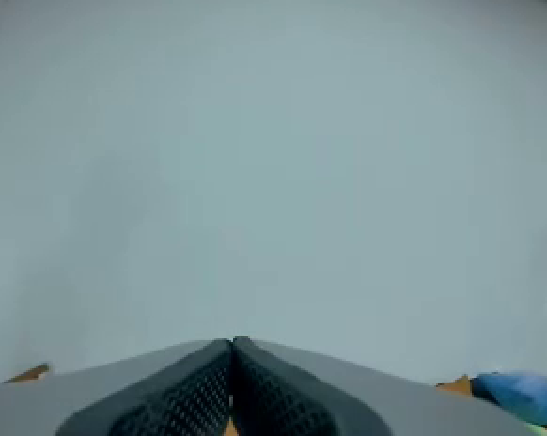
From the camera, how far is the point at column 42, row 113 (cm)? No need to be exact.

87

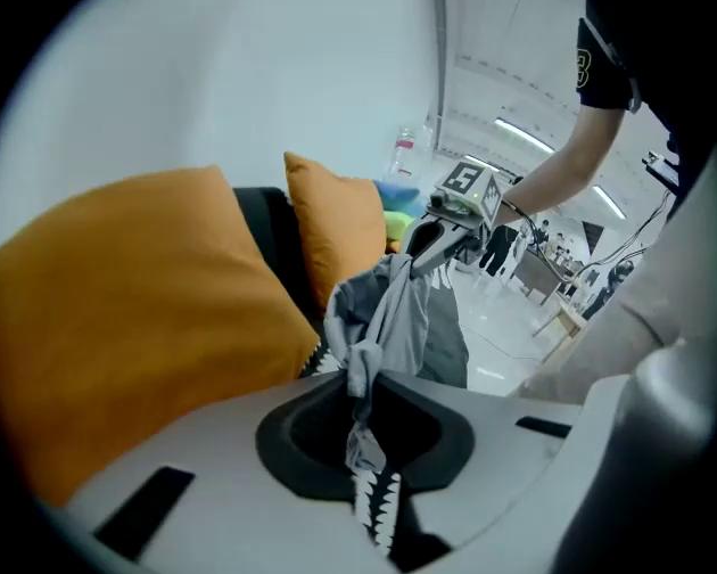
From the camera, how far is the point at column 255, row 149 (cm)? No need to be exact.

32

